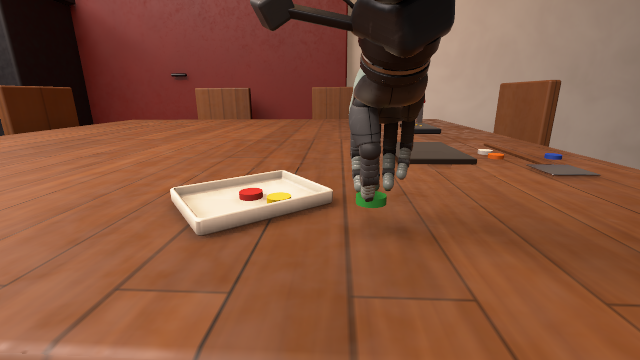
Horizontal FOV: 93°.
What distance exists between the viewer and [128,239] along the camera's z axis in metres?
0.352

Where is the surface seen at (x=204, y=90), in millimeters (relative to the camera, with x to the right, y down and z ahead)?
(-833, -645, 2207)

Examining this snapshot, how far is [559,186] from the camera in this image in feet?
1.771

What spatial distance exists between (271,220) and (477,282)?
245mm

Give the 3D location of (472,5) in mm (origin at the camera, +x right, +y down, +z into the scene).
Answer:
(1085, -1242, 2178)

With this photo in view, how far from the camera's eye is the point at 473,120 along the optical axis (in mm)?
2389

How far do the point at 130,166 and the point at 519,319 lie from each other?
780mm

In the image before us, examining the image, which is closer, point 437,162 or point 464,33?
point 437,162

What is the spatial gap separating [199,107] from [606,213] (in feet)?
7.539

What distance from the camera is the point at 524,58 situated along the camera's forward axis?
225.0 cm

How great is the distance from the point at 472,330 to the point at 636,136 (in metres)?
3.187

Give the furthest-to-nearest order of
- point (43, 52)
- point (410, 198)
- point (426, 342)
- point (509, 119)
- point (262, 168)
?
point (43, 52) > point (509, 119) > point (262, 168) > point (410, 198) > point (426, 342)

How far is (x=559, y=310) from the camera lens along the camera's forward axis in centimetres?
23.2

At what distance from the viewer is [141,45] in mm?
2306

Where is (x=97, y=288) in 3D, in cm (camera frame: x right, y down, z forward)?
(-19.1, 9.3, 26.3)

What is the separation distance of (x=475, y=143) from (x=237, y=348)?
3.331 ft

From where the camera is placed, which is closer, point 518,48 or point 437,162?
point 437,162

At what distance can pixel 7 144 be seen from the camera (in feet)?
3.477

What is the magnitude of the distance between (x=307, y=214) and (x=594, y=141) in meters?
2.927

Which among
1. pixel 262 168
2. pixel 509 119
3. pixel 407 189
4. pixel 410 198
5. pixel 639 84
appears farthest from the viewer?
pixel 639 84

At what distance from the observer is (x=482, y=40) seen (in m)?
2.235

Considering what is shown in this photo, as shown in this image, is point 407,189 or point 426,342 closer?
point 426,342

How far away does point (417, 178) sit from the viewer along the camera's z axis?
1.960ft
